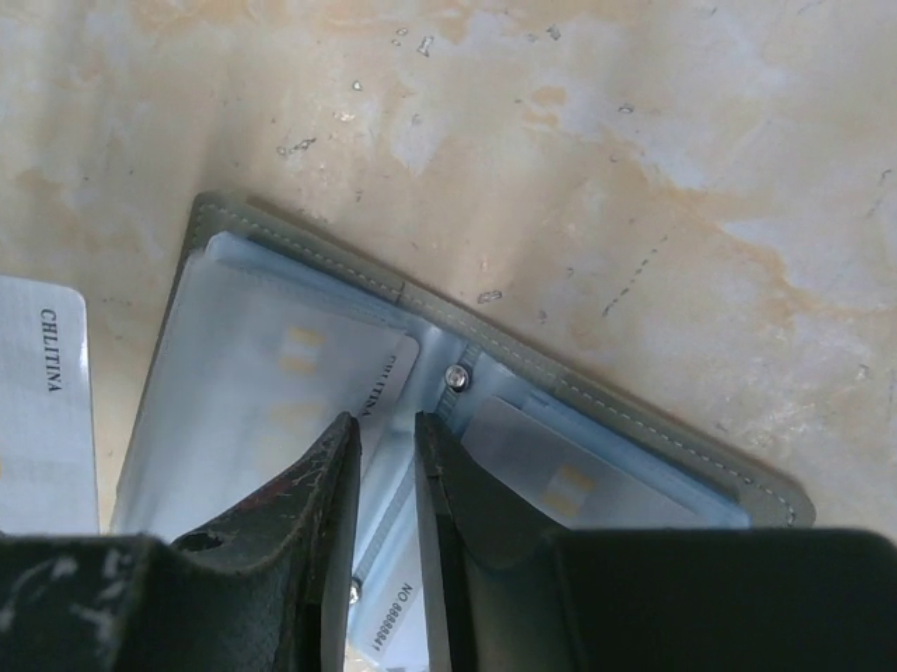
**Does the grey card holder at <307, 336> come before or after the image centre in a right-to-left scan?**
after

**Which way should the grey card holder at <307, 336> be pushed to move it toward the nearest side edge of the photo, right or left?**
left

